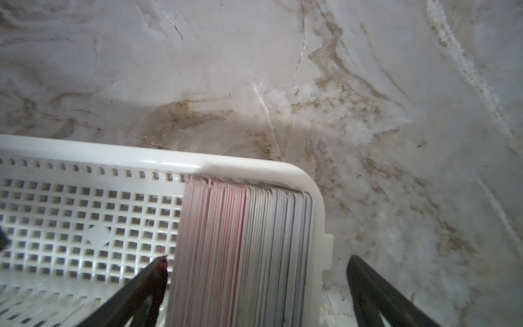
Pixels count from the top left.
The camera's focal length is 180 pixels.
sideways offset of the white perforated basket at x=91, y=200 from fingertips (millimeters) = 114 left
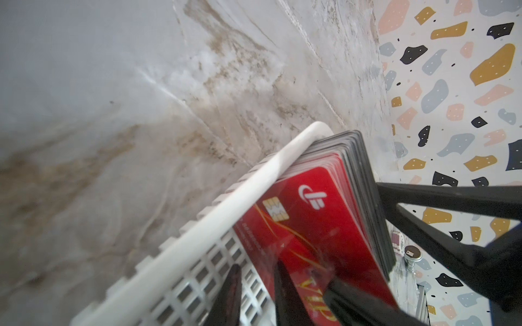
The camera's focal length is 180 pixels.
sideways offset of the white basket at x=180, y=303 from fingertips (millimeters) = 34 left
